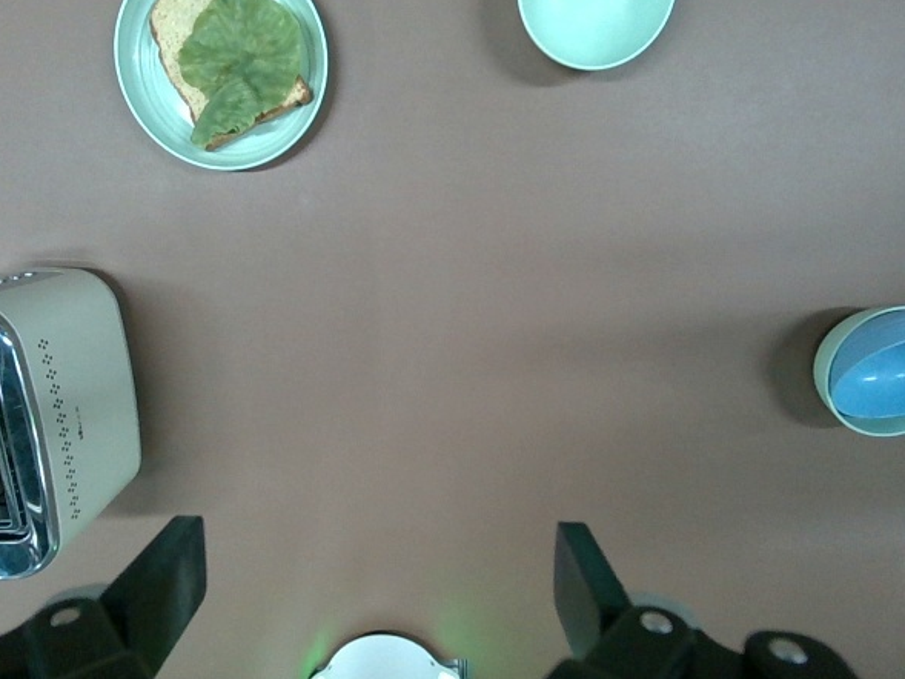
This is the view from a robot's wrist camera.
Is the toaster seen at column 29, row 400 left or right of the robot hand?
left
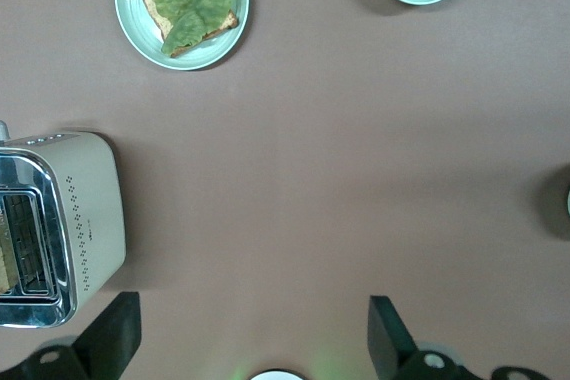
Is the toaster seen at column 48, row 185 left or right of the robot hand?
left
